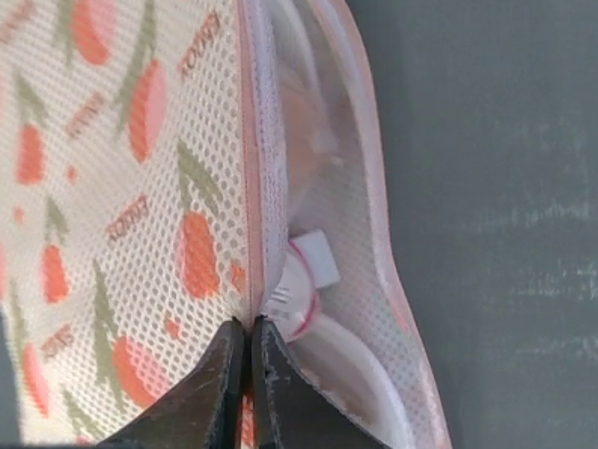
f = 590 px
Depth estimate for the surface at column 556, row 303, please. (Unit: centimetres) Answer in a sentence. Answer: I'd estimate 24.3 cm.
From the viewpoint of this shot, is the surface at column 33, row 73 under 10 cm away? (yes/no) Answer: No.
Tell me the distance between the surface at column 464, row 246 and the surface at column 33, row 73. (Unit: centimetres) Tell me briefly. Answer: Just about 18.2 cm.
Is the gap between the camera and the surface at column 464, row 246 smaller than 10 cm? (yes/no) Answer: No.
